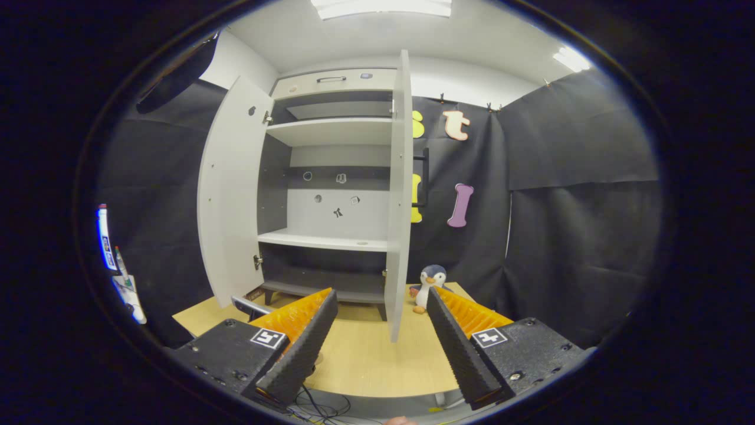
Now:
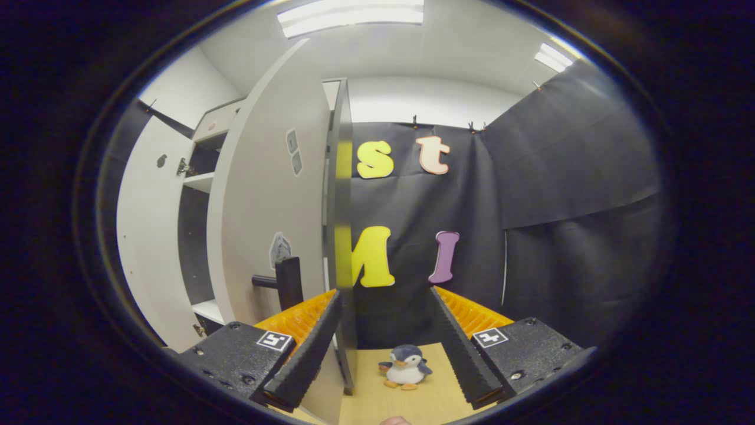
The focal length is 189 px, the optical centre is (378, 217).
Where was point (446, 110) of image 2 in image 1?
[469, 90]
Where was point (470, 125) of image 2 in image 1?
[488, 105]
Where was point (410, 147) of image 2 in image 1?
[437, 117]
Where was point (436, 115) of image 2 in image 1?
[457, 92]
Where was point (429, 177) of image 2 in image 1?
[452, 141]
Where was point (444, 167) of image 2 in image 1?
[464, 135]
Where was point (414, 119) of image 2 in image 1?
[441, 96]
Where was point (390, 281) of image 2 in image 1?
[419, 218]
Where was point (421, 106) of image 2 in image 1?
[442, 83]
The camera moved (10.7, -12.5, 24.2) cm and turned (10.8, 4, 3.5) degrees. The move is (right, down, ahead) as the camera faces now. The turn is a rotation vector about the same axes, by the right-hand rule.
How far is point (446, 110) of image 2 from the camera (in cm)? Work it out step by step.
Same point in image 1: (469, 90)
Lens distortion: too large to triangulate
Estimated depth ≈ 107.5 cm
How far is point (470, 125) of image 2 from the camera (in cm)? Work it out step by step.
Same point in image 1: (488, 105)
Lens distortion: too large to triangulate
Estimated depth ≈ 100.4 cm
